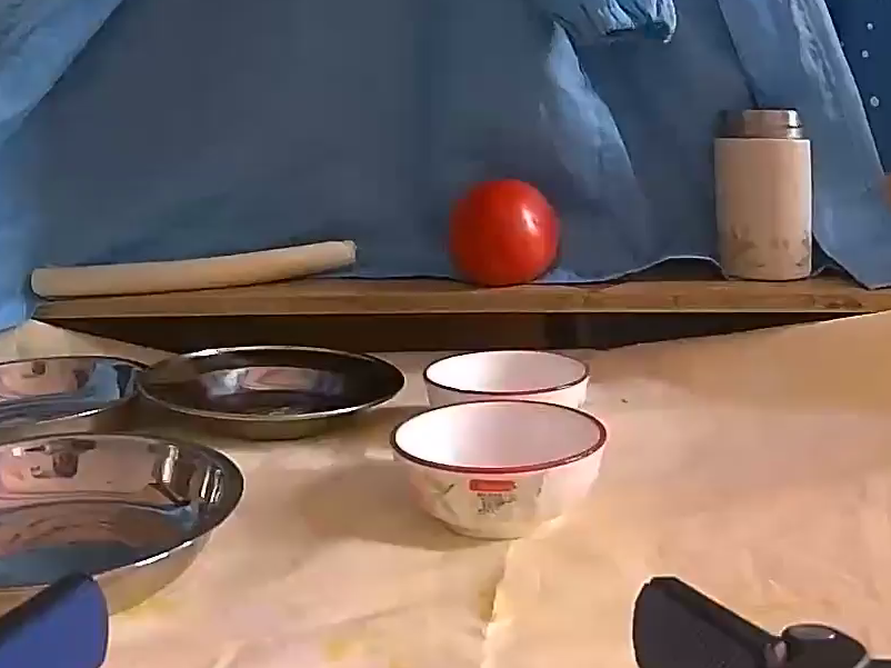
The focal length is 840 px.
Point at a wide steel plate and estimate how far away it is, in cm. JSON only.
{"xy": [44, 514], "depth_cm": 36.0}
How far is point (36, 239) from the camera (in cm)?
58.9
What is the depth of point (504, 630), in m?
0.213
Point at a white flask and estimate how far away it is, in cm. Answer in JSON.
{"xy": [763, 196], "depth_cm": 44.8}
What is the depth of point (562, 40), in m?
0.493
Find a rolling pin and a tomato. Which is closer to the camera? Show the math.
Rolling pin: pixel (194, 268), depth ≈ 56.3 cm
Tomato: pixel (502, 232), depth ≈ 48.4 cm
Comparison: 48.4 < 56.3
Answer: tomato
